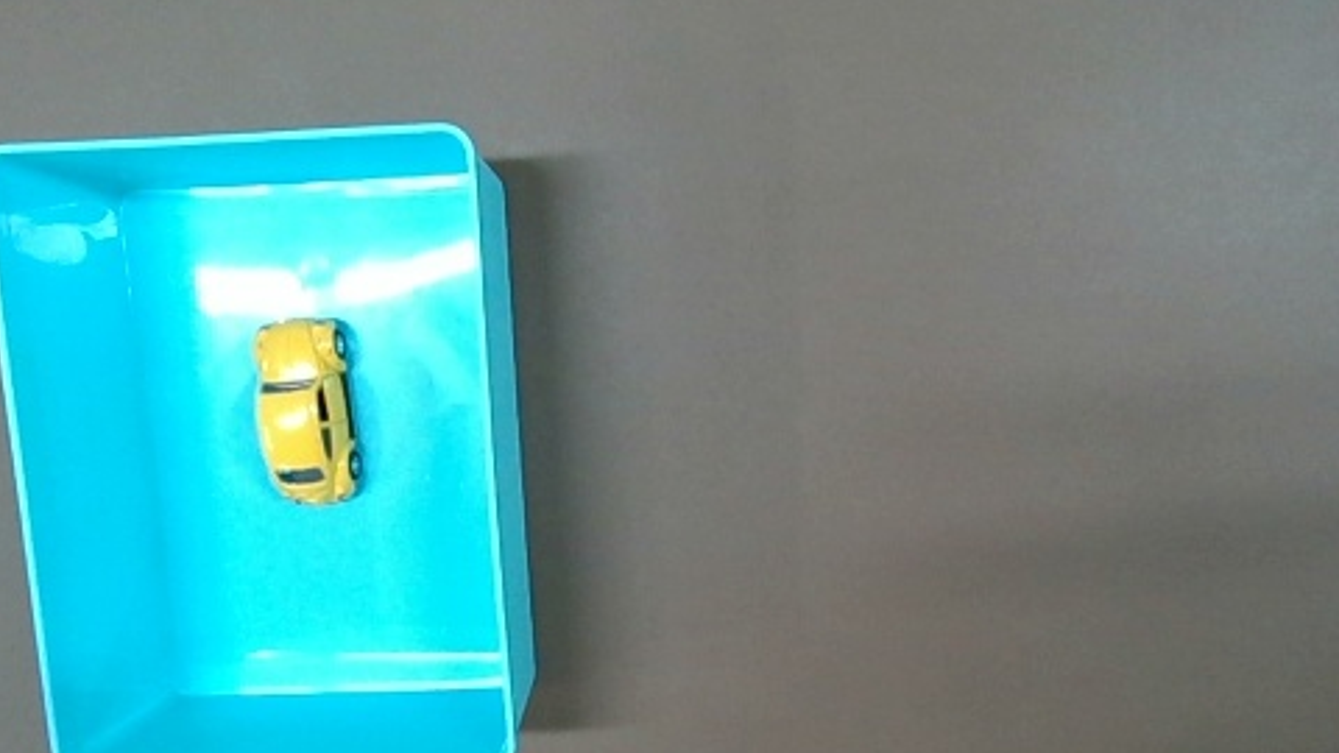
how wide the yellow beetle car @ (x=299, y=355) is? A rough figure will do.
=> about 5 centimeters
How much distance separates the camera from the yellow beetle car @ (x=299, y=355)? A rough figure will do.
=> about 59 centimeters
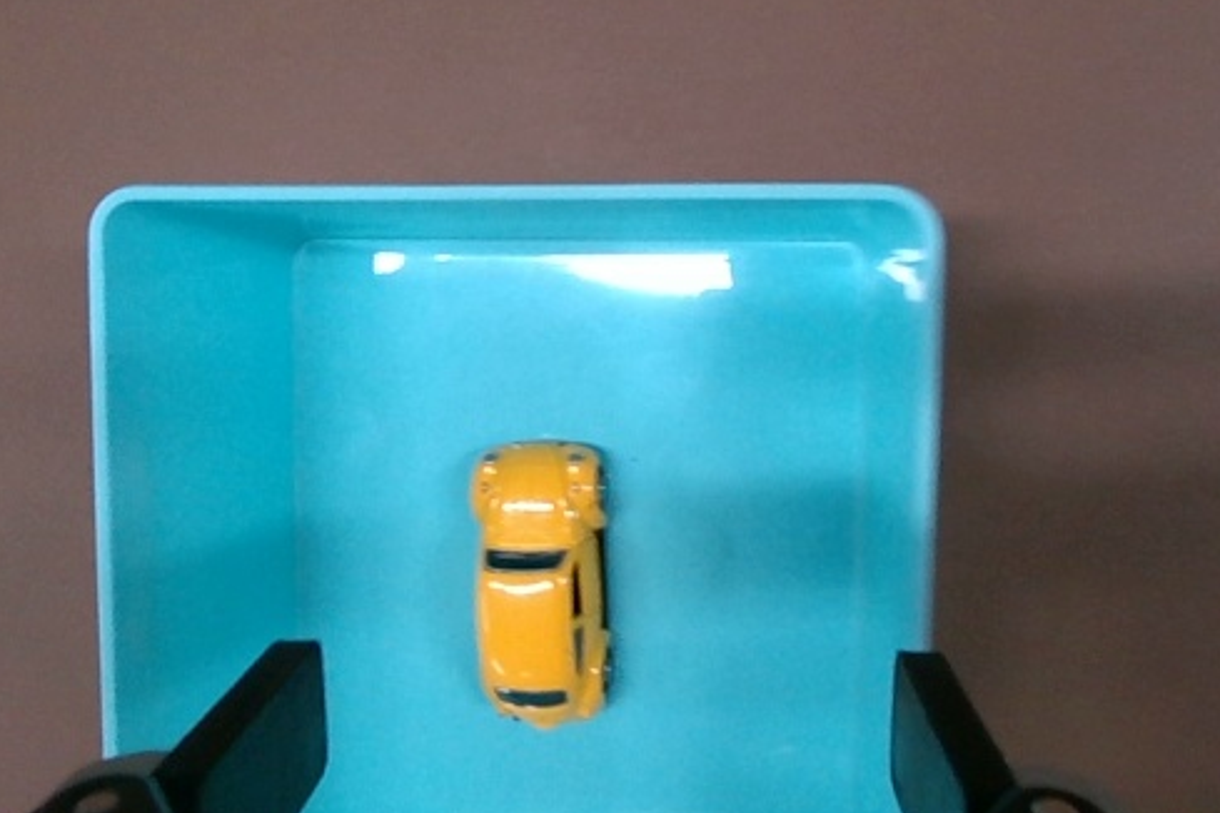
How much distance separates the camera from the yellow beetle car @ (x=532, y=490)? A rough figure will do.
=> about 34 centimeters
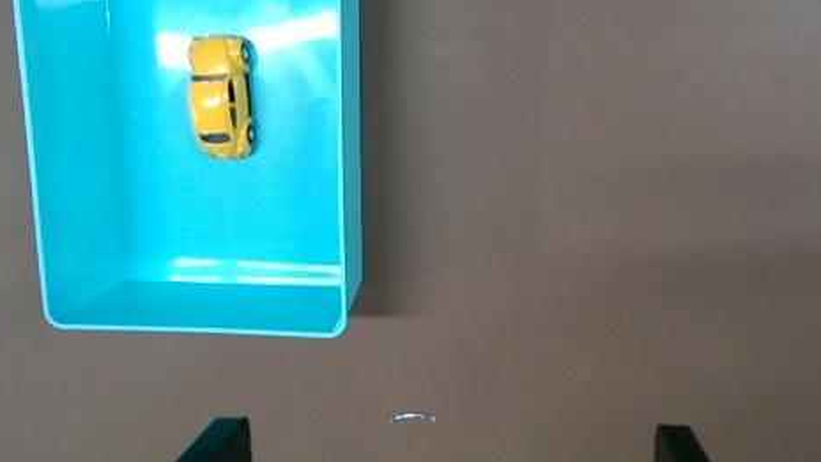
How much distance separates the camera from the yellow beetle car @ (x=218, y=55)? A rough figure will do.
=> about 57 centimeters
